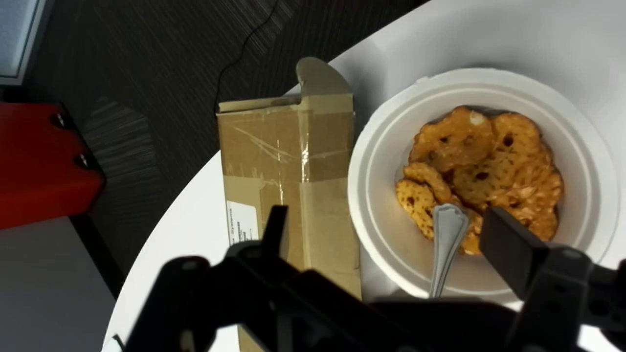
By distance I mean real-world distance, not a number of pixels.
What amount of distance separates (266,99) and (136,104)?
1779 mm

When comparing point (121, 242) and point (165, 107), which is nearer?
point (165, 107)

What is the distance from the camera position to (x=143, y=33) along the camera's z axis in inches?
67.24

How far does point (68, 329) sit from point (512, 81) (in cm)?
237.9

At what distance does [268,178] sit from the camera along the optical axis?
29.7 centimetres

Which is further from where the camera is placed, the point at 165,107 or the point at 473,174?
the point at 165,107

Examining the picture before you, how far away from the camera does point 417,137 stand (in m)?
0.268

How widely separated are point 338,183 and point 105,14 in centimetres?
209.6

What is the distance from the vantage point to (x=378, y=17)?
109.8 cm

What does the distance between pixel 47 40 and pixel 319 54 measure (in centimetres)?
200.7

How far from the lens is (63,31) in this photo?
2.116 metres

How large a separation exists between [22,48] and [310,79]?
296.7 centimetres

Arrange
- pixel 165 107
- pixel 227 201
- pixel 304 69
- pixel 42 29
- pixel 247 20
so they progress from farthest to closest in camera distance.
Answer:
pixel 42 29, pixel 165 107, pixel 247 20, pixel 227 201, pixel 304 69

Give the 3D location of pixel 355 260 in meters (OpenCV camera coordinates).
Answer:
(0.032, 0.067, 0.288)

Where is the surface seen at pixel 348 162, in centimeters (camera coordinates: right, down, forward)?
(2.5, -1.2, 27.4)

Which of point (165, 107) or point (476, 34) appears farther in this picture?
point (165, 107)

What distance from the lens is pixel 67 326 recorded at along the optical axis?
1.913 metres

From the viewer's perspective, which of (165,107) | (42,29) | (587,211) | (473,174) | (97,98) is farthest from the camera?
(42,29)

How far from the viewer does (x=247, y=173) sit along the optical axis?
31.8cm

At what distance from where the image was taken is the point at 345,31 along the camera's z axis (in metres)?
1.167

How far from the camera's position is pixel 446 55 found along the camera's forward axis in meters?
0.273

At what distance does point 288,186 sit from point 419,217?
0.103 meters

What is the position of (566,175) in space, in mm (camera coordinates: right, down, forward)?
(153, -1, 220)
